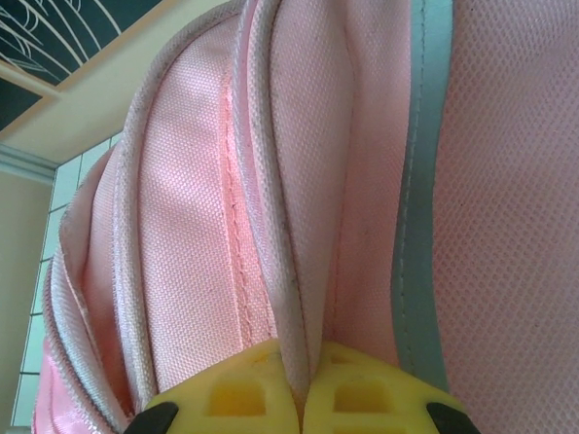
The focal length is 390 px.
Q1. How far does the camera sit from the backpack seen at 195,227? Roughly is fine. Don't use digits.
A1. Ninety-nine millimetres.

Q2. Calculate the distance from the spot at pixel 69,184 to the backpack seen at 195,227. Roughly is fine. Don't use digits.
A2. Seven hundred sixty-nine millimetres.

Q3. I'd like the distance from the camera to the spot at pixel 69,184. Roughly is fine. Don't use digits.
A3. Seven hundred forty-nine millimetres.

